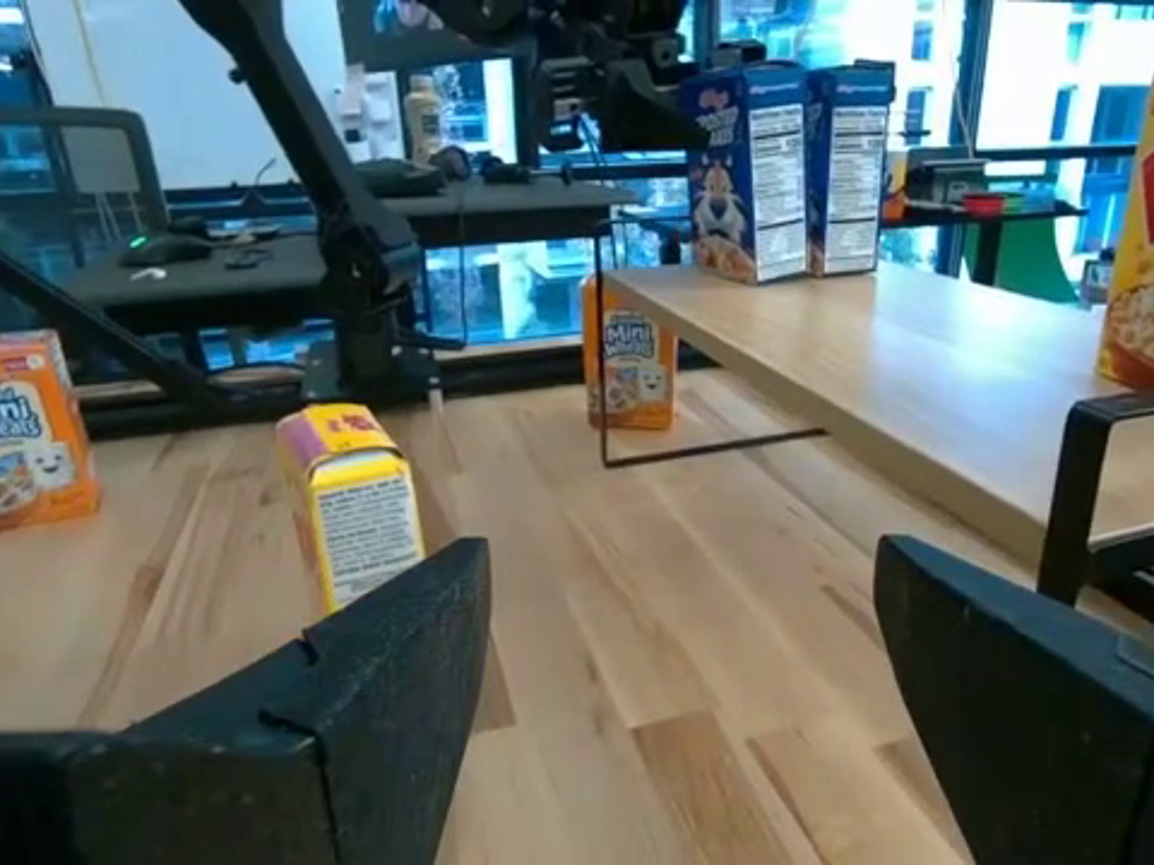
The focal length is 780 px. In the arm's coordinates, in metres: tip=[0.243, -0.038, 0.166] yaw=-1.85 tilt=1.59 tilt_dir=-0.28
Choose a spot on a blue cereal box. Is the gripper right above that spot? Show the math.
Blue cereal box: pixel (739, 99)
Spot straight below the gripper: below the picture
Error right in the picture ≈ 0.059 m
Error up in the picture ≈ 0.392 m
Picture right, in the arm's axes = (cos(yaw), sin(yaw)) = (cos(-1.85), sin(-1.85)) = (-0.276, -0.961)
Picture up, in the arm's axes = (-sin(yaw), cos(yaw)) = (0.961, -0.276)
Move = error right × picture right + error up × picture up = 0.059 × (-0.276, -0.961) + 0.392 × (0.961, -0.276) = (0.360, -0.165) m
Goal = tip + move = (0.243, -0.038) + (0.360, -0.165) = (0.603, -0.203) m
Distance to move = √(0.360² + (-0.165)²) = 0.396 m
Lined up (within 0.02 m)? 0.396 ≥ 0.02, so no
